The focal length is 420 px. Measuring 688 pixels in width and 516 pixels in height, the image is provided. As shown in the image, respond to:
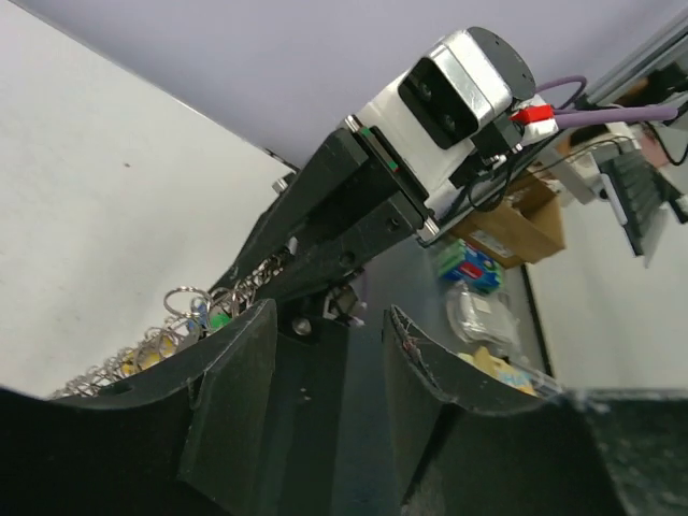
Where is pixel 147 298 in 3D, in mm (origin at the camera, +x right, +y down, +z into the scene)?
(-240, 44, 521)

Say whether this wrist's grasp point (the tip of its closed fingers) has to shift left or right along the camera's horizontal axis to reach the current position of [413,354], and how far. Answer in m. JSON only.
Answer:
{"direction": "right", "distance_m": 0.021}

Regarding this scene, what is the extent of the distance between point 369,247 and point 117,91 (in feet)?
2.007

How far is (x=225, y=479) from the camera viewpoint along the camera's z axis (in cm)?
8.8

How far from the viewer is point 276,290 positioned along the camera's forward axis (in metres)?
0.271

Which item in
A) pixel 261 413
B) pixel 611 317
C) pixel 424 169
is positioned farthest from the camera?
pixel 611 317

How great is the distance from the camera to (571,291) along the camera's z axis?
8.326ft

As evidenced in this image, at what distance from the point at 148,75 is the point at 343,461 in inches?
28.40

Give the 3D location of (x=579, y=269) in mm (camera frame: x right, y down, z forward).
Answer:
(1442, 39, 2541)

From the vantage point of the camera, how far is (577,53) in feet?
2.188

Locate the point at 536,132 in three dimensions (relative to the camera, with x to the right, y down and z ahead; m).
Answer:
(0.096, -0.064, 0.207)

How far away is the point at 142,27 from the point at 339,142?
0.654m

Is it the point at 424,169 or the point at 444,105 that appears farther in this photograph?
the point at 424,169

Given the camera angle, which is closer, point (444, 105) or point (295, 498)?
point (444, 105)

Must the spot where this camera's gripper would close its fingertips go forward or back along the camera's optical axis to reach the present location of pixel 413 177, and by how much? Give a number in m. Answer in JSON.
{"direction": "forward", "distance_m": 0.081}

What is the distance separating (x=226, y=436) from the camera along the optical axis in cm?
8.9

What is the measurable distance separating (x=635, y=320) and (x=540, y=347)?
1.607 feet

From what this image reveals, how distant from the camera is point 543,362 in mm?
2302

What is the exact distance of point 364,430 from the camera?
0.607 m

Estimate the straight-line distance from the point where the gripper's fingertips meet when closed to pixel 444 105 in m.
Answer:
0.124

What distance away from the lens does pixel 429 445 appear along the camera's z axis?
2.48 inches

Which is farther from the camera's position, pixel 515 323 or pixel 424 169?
pixel 515 323

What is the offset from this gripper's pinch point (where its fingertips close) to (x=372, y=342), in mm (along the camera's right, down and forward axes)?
(56, 115, 555)

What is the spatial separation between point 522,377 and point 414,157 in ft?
2.318

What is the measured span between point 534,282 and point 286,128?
243.4 centimetres

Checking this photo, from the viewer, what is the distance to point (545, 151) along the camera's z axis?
0.764 meters

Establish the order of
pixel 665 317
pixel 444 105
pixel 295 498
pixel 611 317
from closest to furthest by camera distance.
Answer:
pixel 444 105 → pixel 295 498 → pixel 665 317 → pixel 611 317
